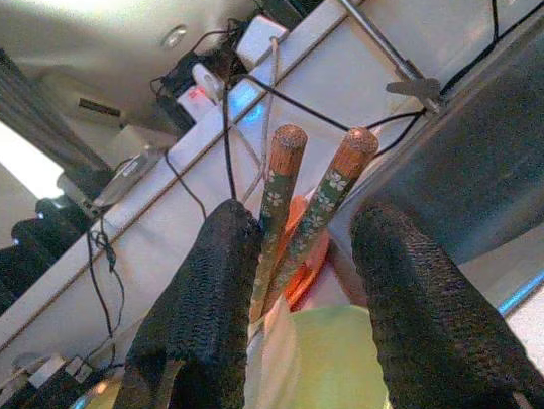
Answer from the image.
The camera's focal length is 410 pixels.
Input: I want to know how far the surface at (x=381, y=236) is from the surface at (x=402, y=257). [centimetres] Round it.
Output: Best guess: 1 centimetre.
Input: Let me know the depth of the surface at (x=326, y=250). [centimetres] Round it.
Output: Roughly 45 centimetres from the viewpoint.
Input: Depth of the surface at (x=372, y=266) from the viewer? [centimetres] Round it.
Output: 8 centimetres or so.
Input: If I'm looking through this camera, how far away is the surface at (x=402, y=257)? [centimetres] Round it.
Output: That's 8 centimetres.
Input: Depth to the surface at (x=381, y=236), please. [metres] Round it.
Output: It's about 0.09 metres away.
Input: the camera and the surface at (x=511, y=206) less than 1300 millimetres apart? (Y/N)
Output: Y
